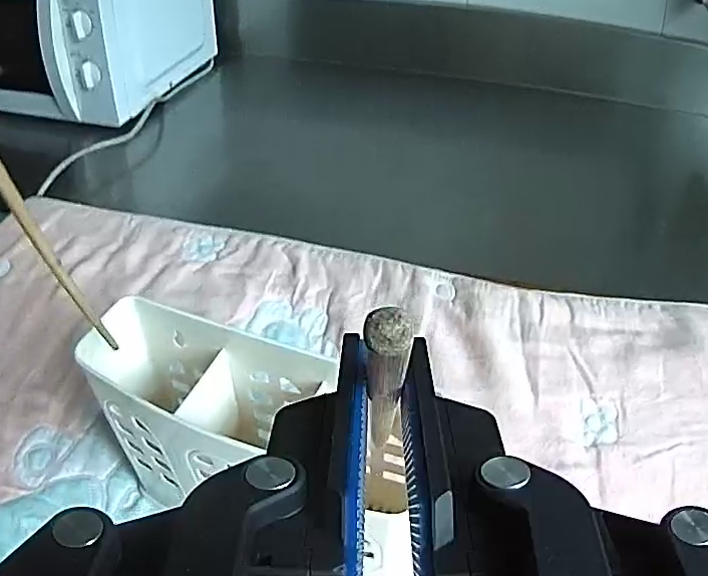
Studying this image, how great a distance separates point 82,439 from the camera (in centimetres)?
43.5

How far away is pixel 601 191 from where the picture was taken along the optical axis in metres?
0.71

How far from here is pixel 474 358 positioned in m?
0.50

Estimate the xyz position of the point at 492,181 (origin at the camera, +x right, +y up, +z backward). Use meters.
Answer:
(0.168, 0.127, -0.728)

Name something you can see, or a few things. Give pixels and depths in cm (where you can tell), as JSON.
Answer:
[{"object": "white perforated utensil caddy", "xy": [188, 400]}, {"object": "steel counter", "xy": [478, 139], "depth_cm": 80.9}, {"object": "pink cloth", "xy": [528, 350], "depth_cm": 50.0}, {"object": "white microwave", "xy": [77, 29], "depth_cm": 72.1}]

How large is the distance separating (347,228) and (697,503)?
43.6 cm

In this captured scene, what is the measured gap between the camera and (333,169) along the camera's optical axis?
2.446ft

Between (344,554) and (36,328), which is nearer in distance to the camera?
(344,554)

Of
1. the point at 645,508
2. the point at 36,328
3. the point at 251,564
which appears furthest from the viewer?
the point at 36,328

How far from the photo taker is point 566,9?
34.50 inches

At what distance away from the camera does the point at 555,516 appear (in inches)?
2.68

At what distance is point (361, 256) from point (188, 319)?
281mm

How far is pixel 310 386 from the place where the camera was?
1.086 feet

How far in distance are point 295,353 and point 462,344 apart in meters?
0.23

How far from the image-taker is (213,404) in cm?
33.6

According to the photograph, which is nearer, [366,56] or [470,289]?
[470,289]

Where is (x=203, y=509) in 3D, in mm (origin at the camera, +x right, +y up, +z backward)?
(-18, -27, -70)

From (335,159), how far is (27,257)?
39.2 centimetres
